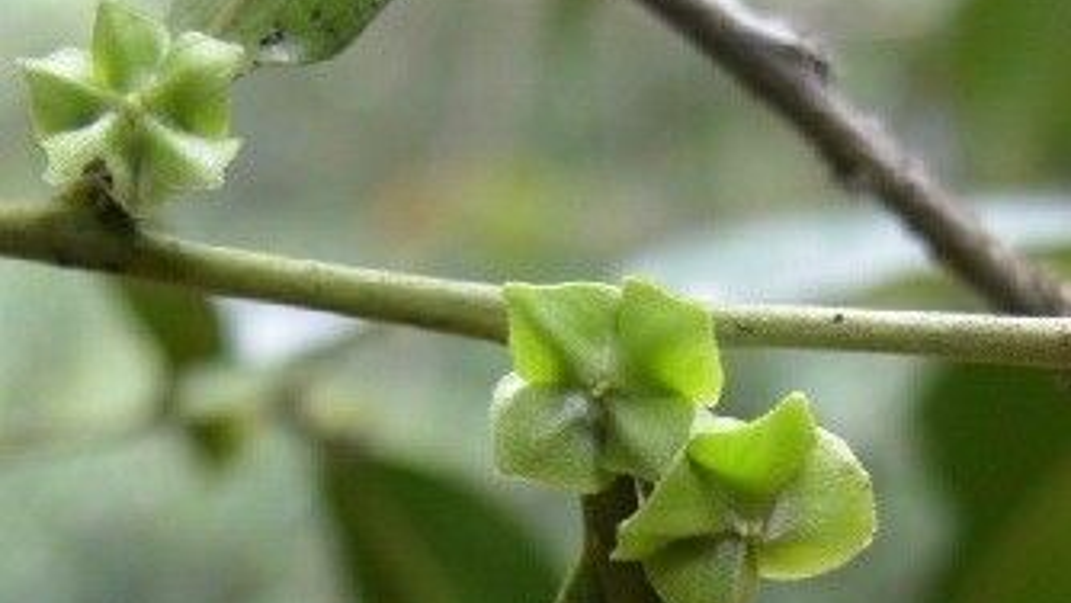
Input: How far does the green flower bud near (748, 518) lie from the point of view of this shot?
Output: 12.2cm
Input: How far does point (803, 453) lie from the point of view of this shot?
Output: 12.2cm
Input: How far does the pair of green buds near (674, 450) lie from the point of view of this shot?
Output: 12.3cm
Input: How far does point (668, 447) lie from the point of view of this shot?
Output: 12.3cm
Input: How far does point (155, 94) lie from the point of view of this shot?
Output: 12.5cm
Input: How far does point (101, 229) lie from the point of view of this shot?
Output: 12.6cm
